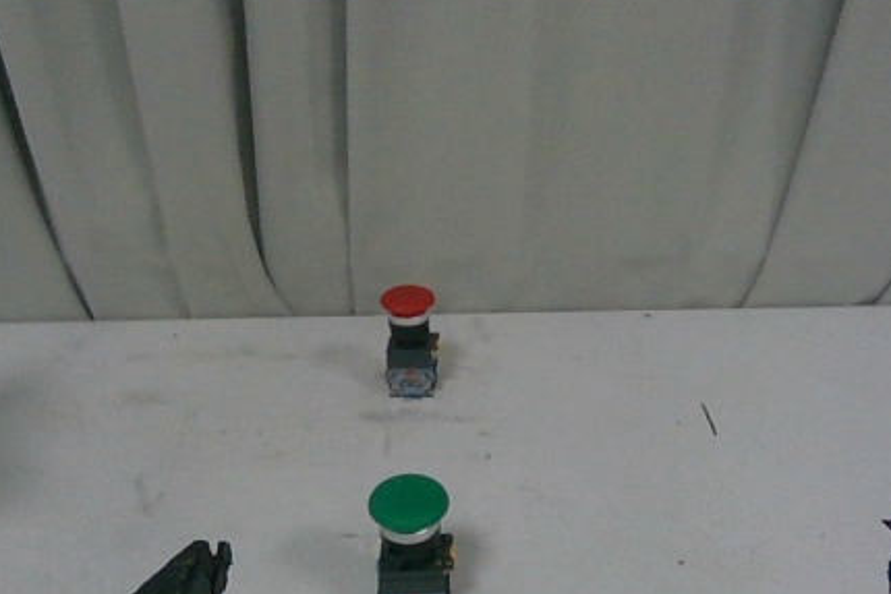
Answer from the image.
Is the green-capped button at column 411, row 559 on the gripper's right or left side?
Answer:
Left.
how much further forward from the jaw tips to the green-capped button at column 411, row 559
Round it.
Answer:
0.22 m.
